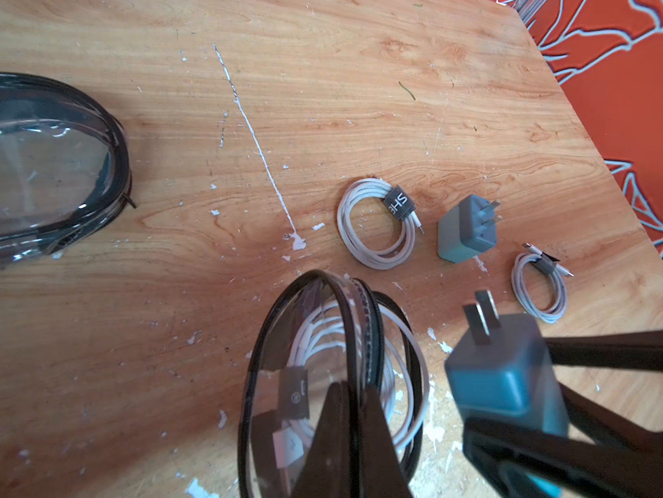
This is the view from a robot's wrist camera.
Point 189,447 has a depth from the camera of 15 cm.
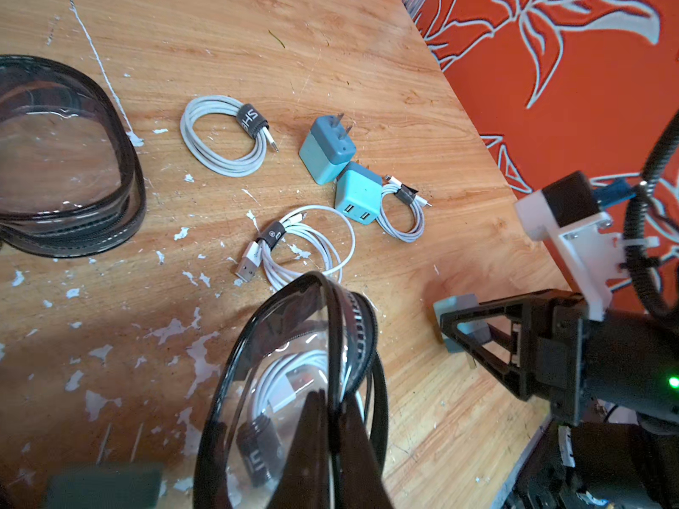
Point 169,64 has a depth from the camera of 24 cm.
